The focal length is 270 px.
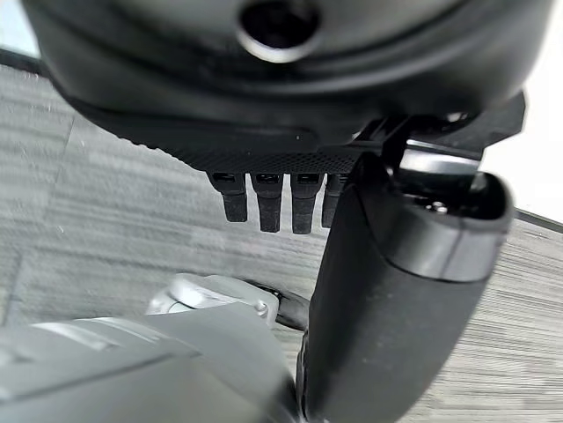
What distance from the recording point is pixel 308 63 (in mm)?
47

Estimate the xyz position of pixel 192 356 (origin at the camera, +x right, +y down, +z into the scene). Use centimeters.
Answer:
(-4.6, 6.1, 12.0)

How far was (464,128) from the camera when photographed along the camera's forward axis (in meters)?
0.05

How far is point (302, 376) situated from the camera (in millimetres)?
83

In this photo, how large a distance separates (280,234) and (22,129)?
537mm

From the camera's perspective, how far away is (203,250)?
1.822 ft

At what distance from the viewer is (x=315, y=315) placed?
74 millimetres

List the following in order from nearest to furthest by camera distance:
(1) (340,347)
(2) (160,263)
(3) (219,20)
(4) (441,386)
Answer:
1. (3) (219,20)
2. (1) (340,347)
3. (2) (160,263)
4. (4) (441,386)

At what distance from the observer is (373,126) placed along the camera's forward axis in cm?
6.3

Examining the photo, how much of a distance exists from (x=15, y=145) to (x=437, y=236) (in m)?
0.72

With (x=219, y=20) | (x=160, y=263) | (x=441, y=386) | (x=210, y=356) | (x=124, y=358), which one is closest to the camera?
(x=219, y=20)

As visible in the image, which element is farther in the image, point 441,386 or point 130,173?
point 441,386

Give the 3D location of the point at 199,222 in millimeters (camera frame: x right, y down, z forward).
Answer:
(-200, 2, 561)

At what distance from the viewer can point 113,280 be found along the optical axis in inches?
20.06

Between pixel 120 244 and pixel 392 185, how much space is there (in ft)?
1.94

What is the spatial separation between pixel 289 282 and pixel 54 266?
44.8 cm

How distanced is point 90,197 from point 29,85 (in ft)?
0.82

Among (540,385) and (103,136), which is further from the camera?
(540,385)

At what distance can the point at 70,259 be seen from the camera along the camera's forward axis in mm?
496

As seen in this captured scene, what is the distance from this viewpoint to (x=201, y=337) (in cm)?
13.9

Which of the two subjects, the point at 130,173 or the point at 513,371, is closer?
the point at 130,173

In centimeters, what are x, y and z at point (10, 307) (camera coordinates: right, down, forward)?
(-50.2, 15.2, 46.1)

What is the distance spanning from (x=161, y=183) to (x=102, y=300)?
0.816 feet
